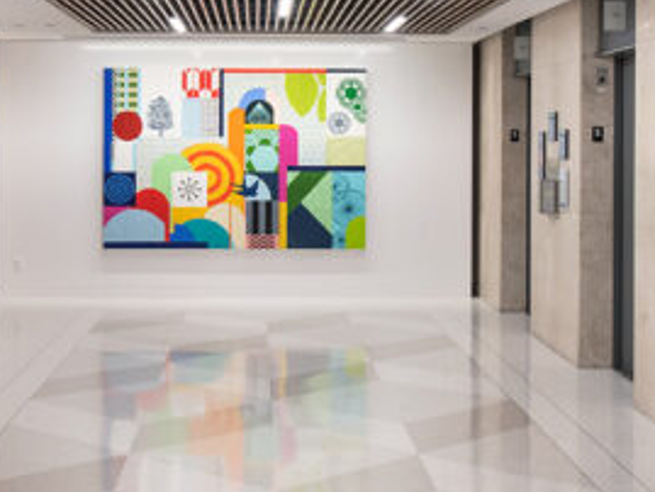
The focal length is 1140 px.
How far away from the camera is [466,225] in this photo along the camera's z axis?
14669mm

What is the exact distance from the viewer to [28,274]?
14.3 metres

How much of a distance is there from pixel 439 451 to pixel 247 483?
135 cm

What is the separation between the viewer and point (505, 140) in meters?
13.3

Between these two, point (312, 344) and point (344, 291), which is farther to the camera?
point (344, 291)

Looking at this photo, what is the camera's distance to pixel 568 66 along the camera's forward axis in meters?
10.3

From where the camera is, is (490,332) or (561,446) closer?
(561,446)

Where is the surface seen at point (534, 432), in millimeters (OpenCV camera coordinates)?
(1370, 1226, 7871)

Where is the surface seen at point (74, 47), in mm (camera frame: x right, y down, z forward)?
(-3208, -2508, 14144)

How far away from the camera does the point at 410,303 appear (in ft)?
46.5

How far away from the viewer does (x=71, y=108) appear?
14.2 m

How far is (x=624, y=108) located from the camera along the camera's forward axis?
9.73 m

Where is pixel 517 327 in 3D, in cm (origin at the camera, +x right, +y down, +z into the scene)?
(201, 85, 1246)

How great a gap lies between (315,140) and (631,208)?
550 centimetres

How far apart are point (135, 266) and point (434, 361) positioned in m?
5.28

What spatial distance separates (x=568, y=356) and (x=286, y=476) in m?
4.36

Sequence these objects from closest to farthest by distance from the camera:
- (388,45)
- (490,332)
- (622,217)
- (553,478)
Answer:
(553,478), (622,217), (490,332), (388,45)

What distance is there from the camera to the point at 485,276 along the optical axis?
47.5 feet

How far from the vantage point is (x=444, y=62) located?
14528mm

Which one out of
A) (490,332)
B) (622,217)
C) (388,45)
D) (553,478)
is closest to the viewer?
(553,478)

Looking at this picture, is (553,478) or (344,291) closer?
(553,478)

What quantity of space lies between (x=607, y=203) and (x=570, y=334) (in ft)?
4.09

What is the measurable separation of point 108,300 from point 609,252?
21.6 ft
